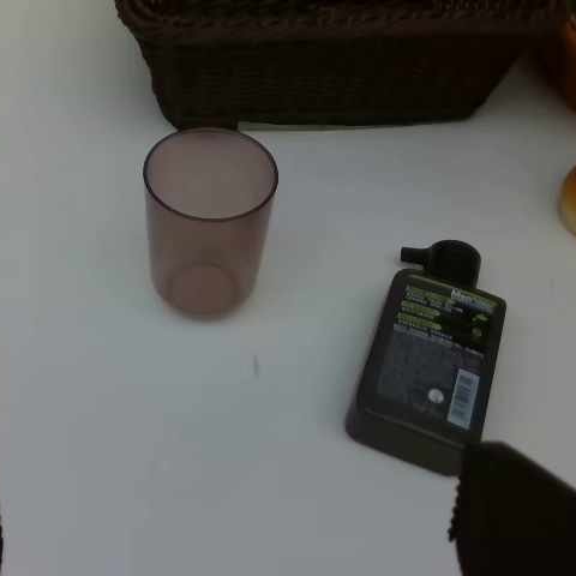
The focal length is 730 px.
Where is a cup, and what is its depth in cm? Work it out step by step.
Pixel: (210, 179)
Edges: (211, 129), (211, 316)
Apparent size = 316 - 129 = 187 px
True size ≈ 10.8 cm
Depth = focal length · true size / apparent size = 730 · 10.8 / 187 = 42.2 cm
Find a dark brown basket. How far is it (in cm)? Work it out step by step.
Pixel: (349, 63)
Edges: (148, 64), (511, 64)
Apparent size = 511 - 148 = 363 px
True size ≈ 24.4 cm
Depth = focal length · true size / apparent size = 730 · 24.4 / 363 = 49.1 cm
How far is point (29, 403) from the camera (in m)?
0.401
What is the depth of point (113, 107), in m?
0.539
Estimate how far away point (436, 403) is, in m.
0.373
